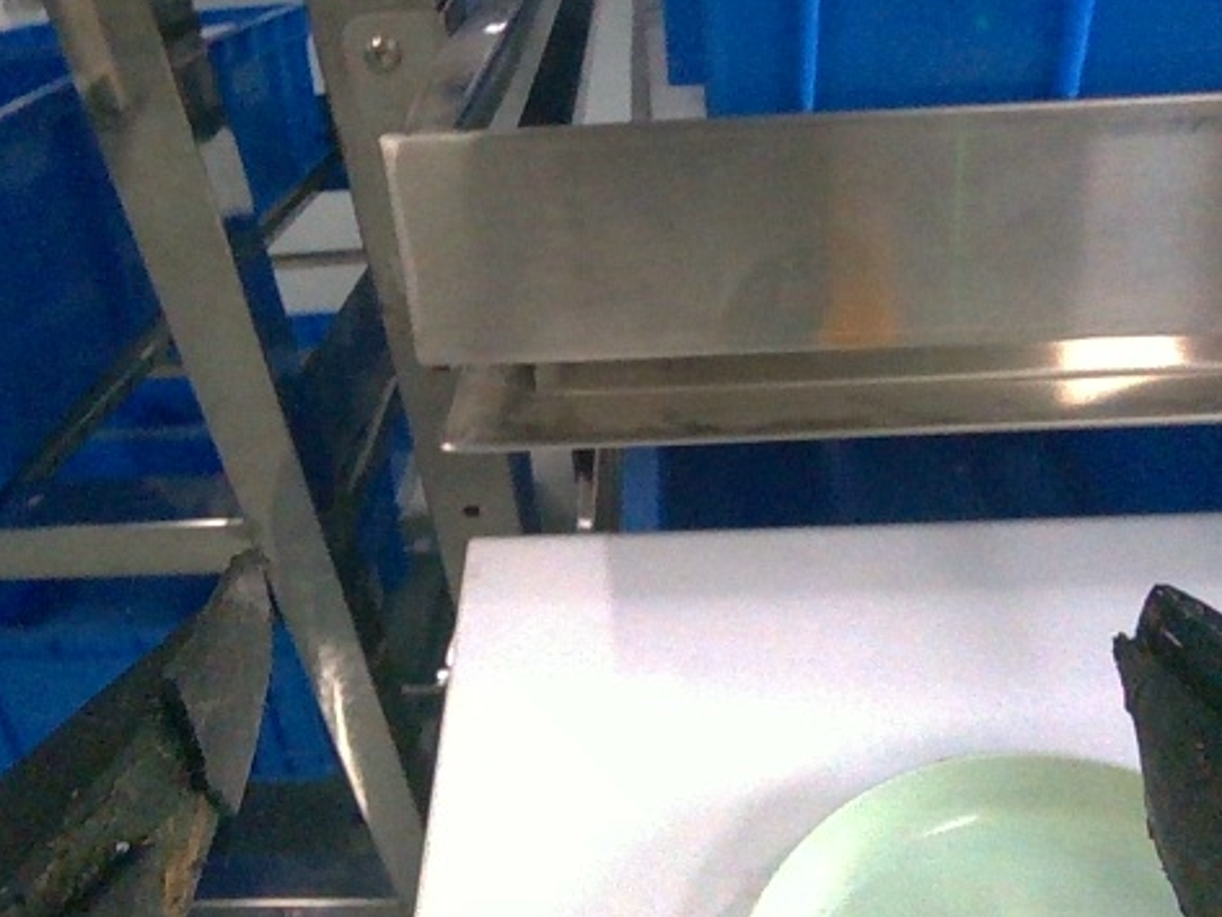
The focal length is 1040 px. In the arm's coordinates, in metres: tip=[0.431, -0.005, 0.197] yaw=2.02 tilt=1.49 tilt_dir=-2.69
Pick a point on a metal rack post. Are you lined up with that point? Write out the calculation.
Metal rack post: at (213, 281)
Where the gripper would land if it went straight down: below the image
Offset right in the image ≈ -0.172 m
Offset up in the image ≈ 0.308 m
Image right, in the arm's axes = (cos(yaw), sin(yaw)) = (cos(2.02), sin(2.02)) = (-0.434, 0.901)
Image up, in the arm's axes = (-sin(yaw), cos(yaw)) = (-0.901, -0.434)
Move = offset right × image right + offset up × image up = -0.172 × (-0.434, 0.901) + 0.308 × (-0.901, -0.434) = (-0.203, -0.289) m
New position = tip + move = (0.431, -0.005) + (-0.203, -0.289) = (0.228, -0.294) m
Length of the move = √((-0.203)² + (-0.289)²) = 0.353 m
Lined up (within 0.02 m)? 0.353 ≥ 0.02, so no
